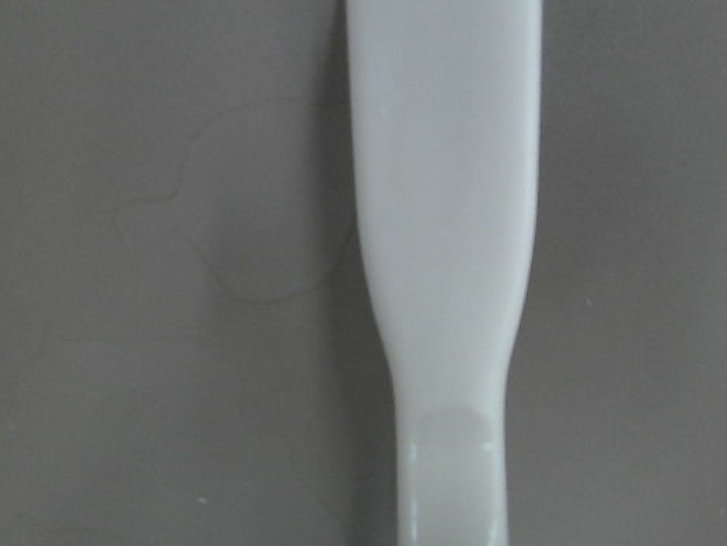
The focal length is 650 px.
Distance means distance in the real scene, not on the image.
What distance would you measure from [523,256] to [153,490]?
159 millimetres

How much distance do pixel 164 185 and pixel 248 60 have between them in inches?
1.97

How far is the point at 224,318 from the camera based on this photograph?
0.741 ft

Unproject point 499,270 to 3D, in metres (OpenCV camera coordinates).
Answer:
(0.033, -0.001, 0.156)

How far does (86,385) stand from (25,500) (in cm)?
4.8

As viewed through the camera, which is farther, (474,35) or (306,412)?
(306,412)

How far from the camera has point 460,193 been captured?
0.508 feet

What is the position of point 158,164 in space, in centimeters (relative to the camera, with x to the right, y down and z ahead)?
(-6.8, -3.6, 22.1)

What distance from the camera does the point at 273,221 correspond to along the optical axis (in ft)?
0.728

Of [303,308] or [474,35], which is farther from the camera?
[303,308]

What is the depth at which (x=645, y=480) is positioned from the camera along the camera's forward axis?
0.228 m

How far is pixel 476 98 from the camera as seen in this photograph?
0.506ft

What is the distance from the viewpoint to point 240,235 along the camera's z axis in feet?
0.731

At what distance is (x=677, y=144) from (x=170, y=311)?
18.2 cm

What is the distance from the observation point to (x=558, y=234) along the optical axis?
0.220 meters

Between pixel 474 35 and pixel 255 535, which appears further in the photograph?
pixel 255 535

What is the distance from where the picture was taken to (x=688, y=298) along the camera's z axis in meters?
0.221

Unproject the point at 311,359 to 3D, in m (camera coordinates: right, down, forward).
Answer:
(-0.018, 0.030, 0.227)

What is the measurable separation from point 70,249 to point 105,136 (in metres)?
0.040

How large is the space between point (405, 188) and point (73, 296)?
133 mm

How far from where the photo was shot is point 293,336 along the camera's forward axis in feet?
0.741
